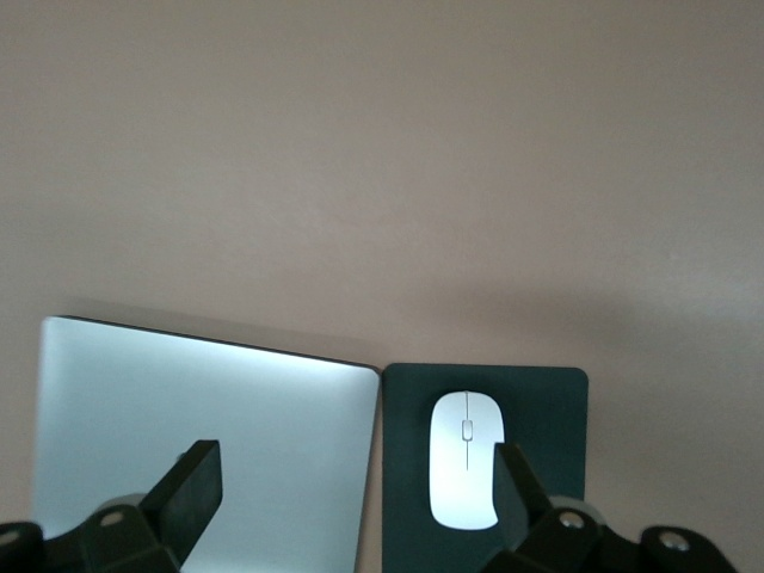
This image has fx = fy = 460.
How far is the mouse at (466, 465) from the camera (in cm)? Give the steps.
Physical size ~ 11.5 cm
Opposite edges: (465, 529), (468, 391)
Apparent size = sqrt((468 - 465)**2 + (529 - 391)**2) = 138 px
Depth = focal length * physical size / apparent size = 460 * 11.5 / 138 = 38.3 cm
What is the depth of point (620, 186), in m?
0.356
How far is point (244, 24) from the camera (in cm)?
38.3
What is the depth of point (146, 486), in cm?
40.5
